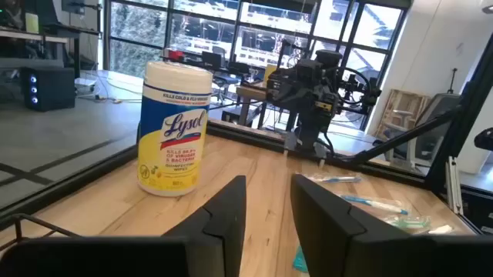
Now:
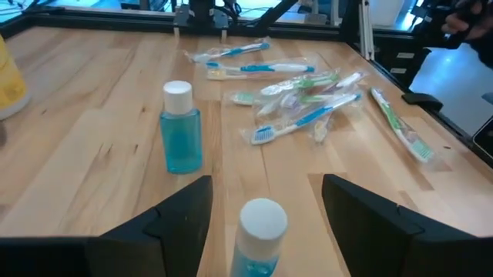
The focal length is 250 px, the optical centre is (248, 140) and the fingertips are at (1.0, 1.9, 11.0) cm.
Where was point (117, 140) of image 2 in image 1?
[254, 231]
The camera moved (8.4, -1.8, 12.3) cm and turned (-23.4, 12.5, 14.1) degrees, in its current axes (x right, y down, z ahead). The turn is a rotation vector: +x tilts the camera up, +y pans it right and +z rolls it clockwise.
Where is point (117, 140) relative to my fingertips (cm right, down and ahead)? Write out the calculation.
Same point in image 1: (254, 231)
Lens distortion: small
With the camera's turn undone = (254, 231) rotated by (23.4, -12.5, -14.1) degrees = (209, 129)
Parallax in x = 209 - 117 = 92 px
Pixels from centre = 209 - 248 = -39 px
Depth = (focal length * move right - pixels from centre * move ahead) / parallax = (250 * 8.4 - (-39) * 12.3) / 92 = (2100 - (-479.7)) / 92 = 2579.7 / 92 = 28.0 cm
Right of the camera = (x - centre x) * depth / focal length = (117 - 248) * 28.0 / 250 = -14.7 cm
Down from the camera = (y - centre y) * depth / focal length = (140 - 140) * 28.0 / 250 = 0.0 cm
Offset = (right, down, depth) - fingertips = (-14.7, 0.0, 28.0) - (1.0, 1.9, 11.0) = (-15.7, -1.9, 17.0) cm
Between the fingers? no
